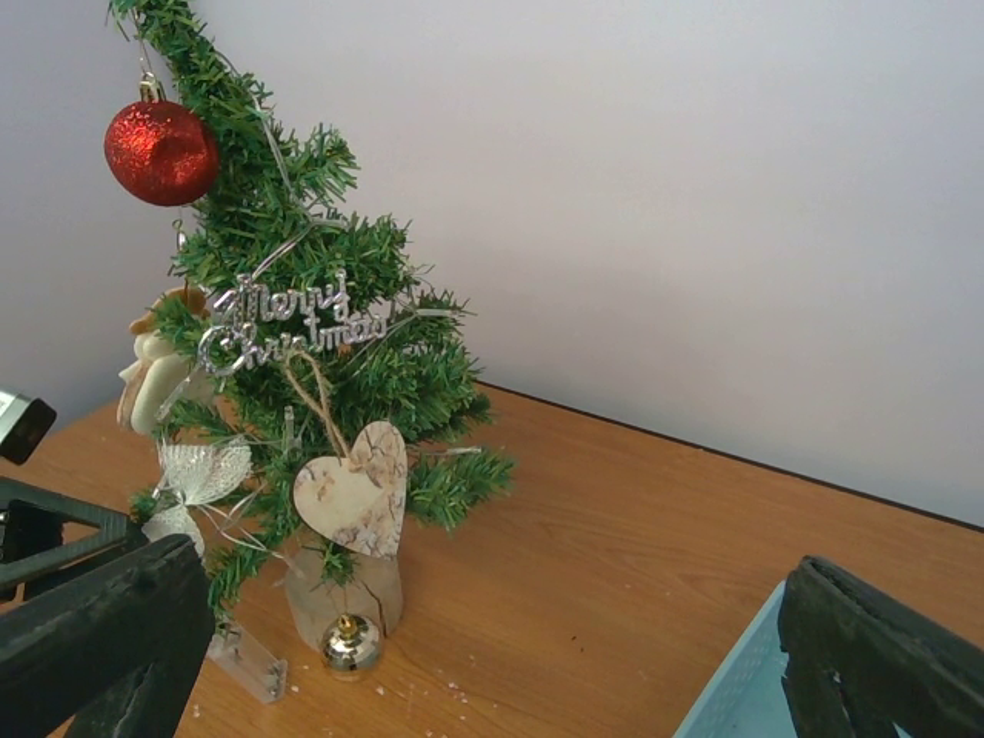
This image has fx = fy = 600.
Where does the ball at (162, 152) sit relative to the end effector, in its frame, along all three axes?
15.7 cm to the left / 3.3 cm up / 21.8 cm forward
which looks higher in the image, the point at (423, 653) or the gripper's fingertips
the gripper's fingertips
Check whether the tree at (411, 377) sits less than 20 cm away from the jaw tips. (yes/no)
no
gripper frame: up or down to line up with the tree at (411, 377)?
down
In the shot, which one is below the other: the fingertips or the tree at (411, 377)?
the fingertips
